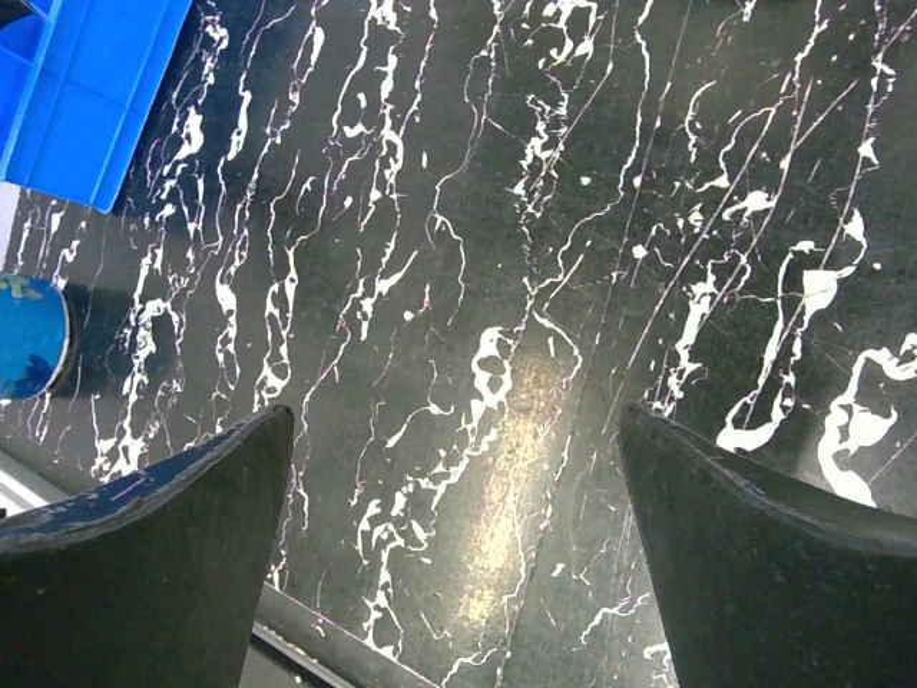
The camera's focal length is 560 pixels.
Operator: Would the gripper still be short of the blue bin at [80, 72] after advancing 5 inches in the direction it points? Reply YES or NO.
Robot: YES.
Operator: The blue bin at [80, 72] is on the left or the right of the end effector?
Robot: Left.
